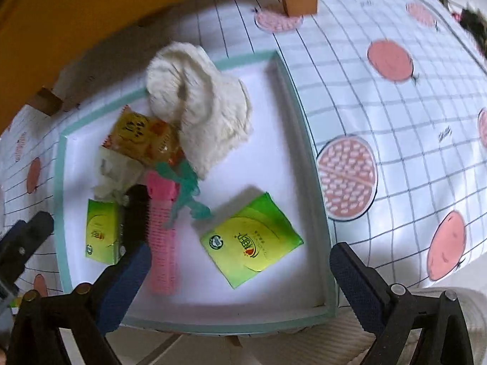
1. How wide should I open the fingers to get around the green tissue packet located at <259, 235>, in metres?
0.062 m
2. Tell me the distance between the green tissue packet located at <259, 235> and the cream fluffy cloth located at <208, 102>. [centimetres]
10.0 cm
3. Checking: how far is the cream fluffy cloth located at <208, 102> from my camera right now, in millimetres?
144 mm
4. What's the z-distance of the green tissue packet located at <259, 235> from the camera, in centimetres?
15.1 cm
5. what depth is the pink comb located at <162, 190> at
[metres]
0.168 m
